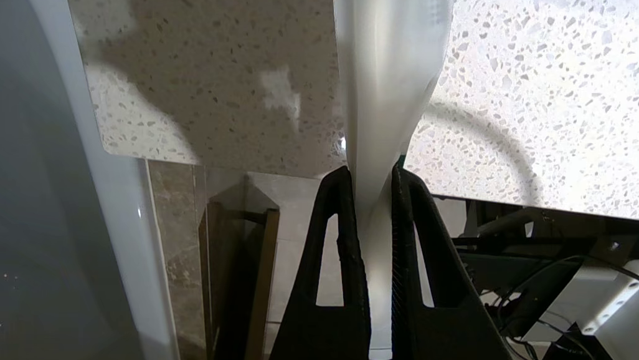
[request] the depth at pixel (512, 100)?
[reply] 21.9 centimeters.
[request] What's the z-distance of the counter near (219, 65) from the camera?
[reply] 21.1 centimeters.
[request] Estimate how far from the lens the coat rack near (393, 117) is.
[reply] I can't answer that: there isn't a coat rack in the photo.
